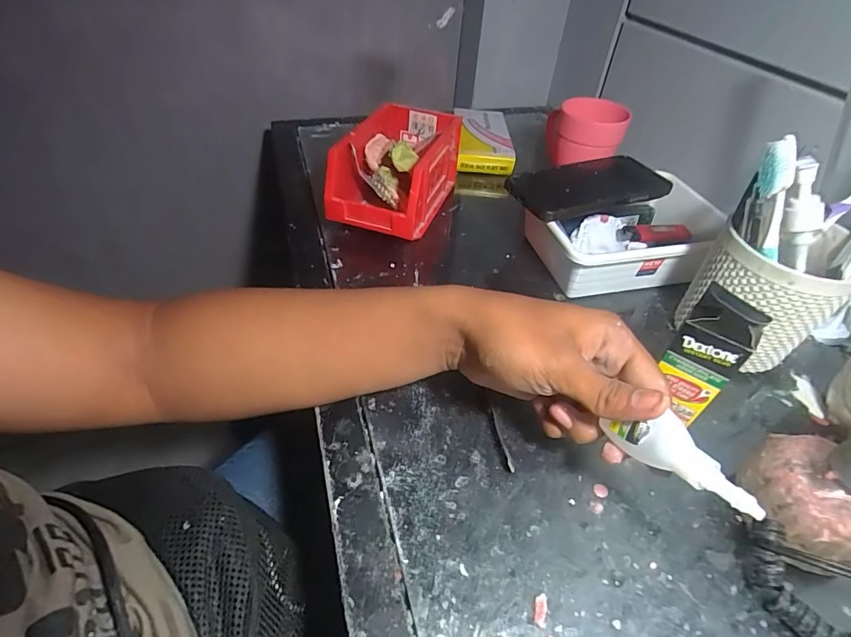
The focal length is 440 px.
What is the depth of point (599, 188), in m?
0.459
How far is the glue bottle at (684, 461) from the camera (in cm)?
23.3
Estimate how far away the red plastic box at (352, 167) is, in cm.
51.2
